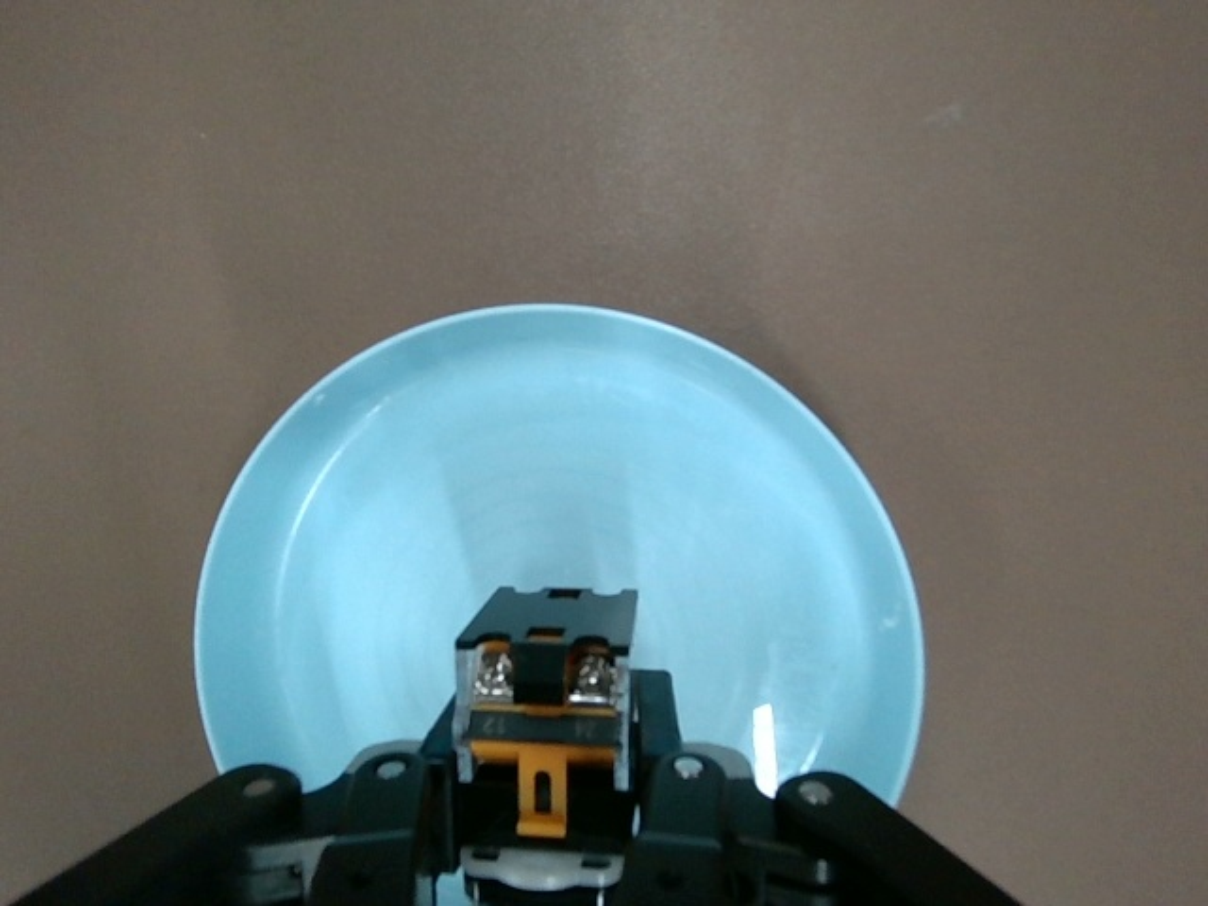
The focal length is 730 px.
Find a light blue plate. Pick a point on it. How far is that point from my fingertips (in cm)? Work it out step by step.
Where the fingertips would meet: at (564, 737), depth ≈ 16.4 cm
Light blue plate: at (521, 444), depth ≈ 19.6 cm
Ahead = object depth - fingertip depth = 19.6 - 16.4 = 3.2 cm
Right of the fingertips ≈ -1.3 cm
Down from the fingertips ≈ -6.7 cm
Total distance = sqrt(ahead^2 + right^2 + down^2) = sqrt(3.2^2 + (-1.3)^2 + (-6.7)^2) = 7.5 cm
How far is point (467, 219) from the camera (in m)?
0.194
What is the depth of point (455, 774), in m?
0.124
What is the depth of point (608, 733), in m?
0.117
